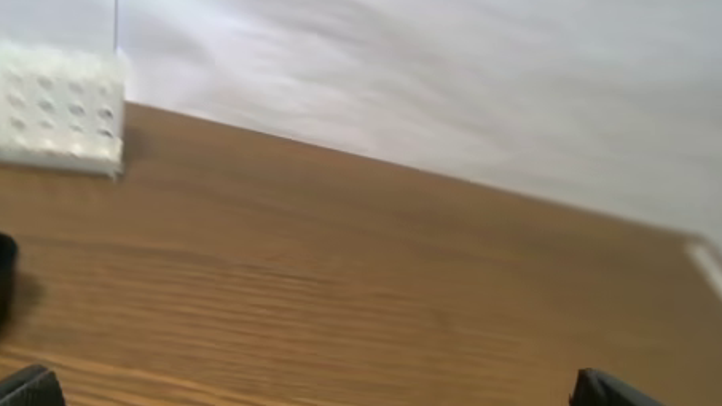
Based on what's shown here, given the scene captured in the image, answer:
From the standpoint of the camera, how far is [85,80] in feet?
1.331

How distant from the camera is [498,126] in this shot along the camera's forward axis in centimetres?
63.7

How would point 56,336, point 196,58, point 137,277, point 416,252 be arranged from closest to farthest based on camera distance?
point 56,336 → point 137,277 → point 416,252 → point 196,58

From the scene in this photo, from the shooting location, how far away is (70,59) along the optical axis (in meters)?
0.418

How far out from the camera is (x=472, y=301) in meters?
0.449

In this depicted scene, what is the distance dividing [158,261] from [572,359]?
0.332m

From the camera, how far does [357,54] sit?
589 mm

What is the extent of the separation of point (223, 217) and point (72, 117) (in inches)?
5.85

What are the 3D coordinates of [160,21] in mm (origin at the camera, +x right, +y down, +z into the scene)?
(-219, -197, 563)

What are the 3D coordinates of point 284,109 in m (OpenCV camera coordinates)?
(-0.091, -0.110, 0.616)

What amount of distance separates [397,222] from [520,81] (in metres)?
0.223

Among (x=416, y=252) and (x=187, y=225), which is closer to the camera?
(x=187, y=225)

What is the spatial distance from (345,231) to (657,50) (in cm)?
40.2

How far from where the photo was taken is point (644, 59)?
60.9 cm

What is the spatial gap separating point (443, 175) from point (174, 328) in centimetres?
42.6

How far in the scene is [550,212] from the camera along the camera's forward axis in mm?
666

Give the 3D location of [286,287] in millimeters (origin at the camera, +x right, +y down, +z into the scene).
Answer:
(-58, 65, 392)

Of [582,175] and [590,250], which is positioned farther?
[582,175]

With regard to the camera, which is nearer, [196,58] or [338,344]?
[338,344]

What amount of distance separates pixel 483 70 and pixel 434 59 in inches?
2.24

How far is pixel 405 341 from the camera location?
1.249ft

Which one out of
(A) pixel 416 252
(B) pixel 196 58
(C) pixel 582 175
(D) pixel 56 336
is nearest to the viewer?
(D) pixel 56 336

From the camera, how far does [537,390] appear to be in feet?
1.241
